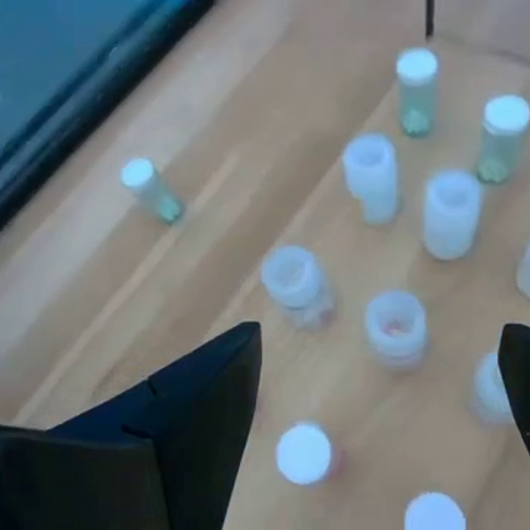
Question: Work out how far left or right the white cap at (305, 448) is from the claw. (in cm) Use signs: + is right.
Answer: -2.5

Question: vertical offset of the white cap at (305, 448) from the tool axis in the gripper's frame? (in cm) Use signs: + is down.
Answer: 10.1

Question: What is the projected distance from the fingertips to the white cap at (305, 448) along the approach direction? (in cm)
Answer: 8.6

